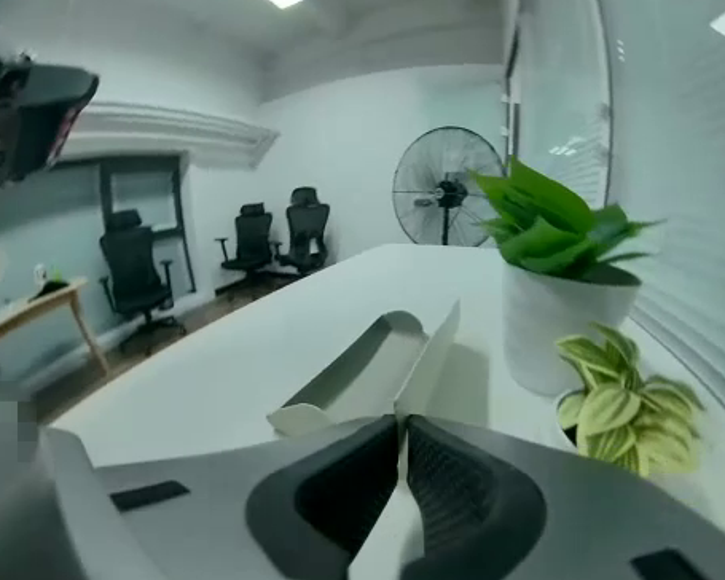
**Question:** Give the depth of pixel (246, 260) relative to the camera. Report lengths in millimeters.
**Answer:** 3054 millimeters

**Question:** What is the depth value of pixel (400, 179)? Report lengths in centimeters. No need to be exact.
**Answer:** 154 centimeters

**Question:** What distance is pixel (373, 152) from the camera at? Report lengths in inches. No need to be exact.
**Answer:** 98 inches

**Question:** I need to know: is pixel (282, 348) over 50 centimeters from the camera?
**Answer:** no

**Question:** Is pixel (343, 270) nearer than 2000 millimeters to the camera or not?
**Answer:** yes

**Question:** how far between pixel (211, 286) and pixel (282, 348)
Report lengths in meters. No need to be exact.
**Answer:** 3.32 meters

